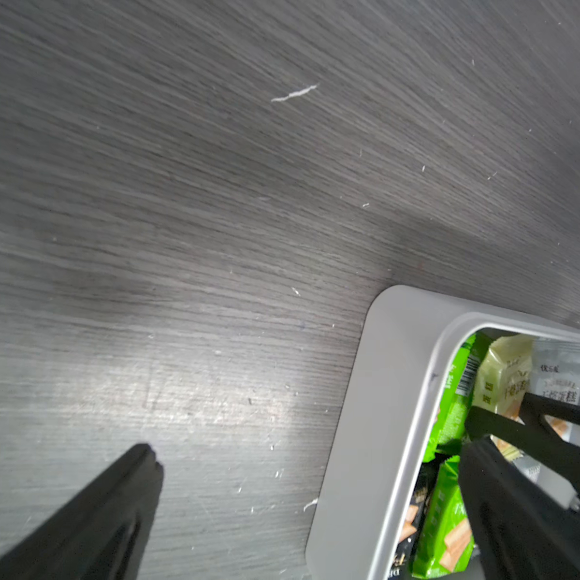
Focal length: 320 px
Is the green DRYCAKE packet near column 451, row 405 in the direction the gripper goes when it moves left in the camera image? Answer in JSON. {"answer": "no"}
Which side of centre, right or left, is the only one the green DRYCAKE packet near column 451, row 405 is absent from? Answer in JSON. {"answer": "left"}
